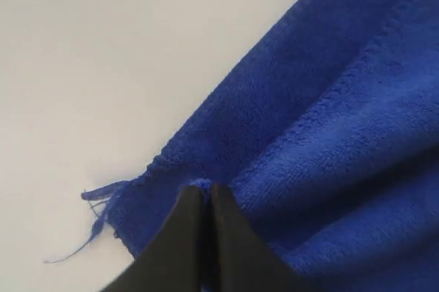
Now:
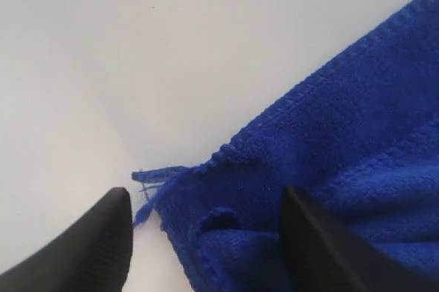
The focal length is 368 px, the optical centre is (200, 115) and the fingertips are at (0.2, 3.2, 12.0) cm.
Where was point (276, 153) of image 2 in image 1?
[200, 155]
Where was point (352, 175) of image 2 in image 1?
[262, 161]
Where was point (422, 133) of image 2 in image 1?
[314, 111]
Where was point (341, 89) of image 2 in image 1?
[241, 93]
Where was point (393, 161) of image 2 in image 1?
[295, 138]
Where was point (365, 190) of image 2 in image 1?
[276, 172]
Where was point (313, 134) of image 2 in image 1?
[227, 133]
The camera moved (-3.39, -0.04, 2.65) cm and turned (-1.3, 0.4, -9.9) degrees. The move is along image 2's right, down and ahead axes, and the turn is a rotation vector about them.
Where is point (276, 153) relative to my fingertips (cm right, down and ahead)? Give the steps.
Match in image 1: (200, 155)
Lens distortion: small
Corrected for the turn = (200, 155) rotated by (1.3, -0.4, 9.9) degrees = (191, 146)
Shift in x = 191 - 276 = -85 px
Pixels from centre = 191 - 200 = -9 px
Depth = (focal length · move right - pixels from centre · move ahead) / shift = (368 · (-3.39) - (-9) · 2.65) / (-85) = (-1247.52 - (-23.85)) / (-85) = -1223.67 / (-85) = 14.4 cm
Right of the camera = (x - centre x) · depth / focal length = (276 - 200) · 14.4 / 368 = 3.0 cm
Down from the camera = (y - centre y) · depth / focal length = (153 - 115) · 14.4 / 368 = 1.5 cm
Offset = (right, down, depth) - fingertips = (3.0, 1.5, 14.4) - (0.2, 3.2, 12.0) = (2.8, -1.7, 2.4) cm
Between the fingers? no
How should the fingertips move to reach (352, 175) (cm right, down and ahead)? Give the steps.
Match in image 1: (262, 161)
Lens distortion: small
Corrected for the turn = (262, 161) rotated by (1.3, -0.4, 9.9) degrees = (251, 162)
Shift in x = 251 - 352 = -101 px
Pixels from centre = 251 - 200 = 51 px
Depth = (focal length · move right - pixels from centre · move ahead) / shift = (368 · (-3.39) - 51 · 2.65) / (-101) = (-1247.52 - 135.15) / (-101) = -1382.67 / (-101) = 13.7 cm
Right of the camera = (x - centre x) · depth / focal length = (352 - 200) · 13.7 / 368 = 5.7 cm
Down from the camera = (y - centre y) · depth / focal length = (175 - 115) · 13.7 / 368 = 2.2 cm
Offset = (right, down, depth) - fingertips = (5.7, 2.2, 13.7) - (0.2, 3.2, 12.0) = (5.5, -1.0, 1.7) cm
Between the fingers? no
